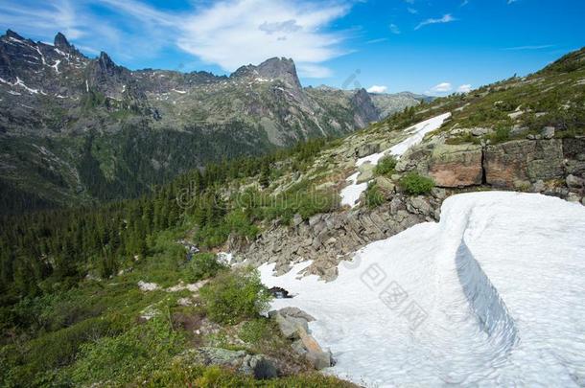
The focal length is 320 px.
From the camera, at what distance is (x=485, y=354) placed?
37.4ft

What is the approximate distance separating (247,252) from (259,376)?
3662 centimetres

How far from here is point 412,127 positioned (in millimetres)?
52875

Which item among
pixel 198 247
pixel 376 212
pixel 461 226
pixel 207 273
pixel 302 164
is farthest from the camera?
pixel 302 164

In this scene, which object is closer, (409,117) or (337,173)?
(337,173)

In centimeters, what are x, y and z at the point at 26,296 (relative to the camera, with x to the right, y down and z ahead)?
(-5082, 1960, 6031)

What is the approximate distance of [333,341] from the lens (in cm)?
1675

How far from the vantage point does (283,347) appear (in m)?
15.4

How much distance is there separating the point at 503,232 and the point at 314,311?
12407 mm

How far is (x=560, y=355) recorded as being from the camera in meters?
9.40

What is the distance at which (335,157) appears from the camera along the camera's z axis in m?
64.7

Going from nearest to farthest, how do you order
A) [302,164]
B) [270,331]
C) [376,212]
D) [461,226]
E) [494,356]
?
1. [494,356]
2. [270,331]
3. [461,226]
4. [376,212]
5. [302,164]

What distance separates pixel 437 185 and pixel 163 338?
2583cm

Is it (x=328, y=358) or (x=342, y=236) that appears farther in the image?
(x=342, y=236)

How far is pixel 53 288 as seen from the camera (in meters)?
61.8

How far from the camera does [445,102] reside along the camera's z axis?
68312 millimetres

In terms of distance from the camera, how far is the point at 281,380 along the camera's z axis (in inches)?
407

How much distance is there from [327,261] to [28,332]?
37292mm

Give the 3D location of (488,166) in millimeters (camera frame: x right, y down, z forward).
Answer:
(17212, -2441, 27719)

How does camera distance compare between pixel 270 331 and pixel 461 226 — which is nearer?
pixel 270 331

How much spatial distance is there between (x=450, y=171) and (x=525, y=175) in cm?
562

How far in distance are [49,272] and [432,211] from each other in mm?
87497

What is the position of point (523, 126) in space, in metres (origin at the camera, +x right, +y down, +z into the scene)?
(21.09, -6.14, 28.88)
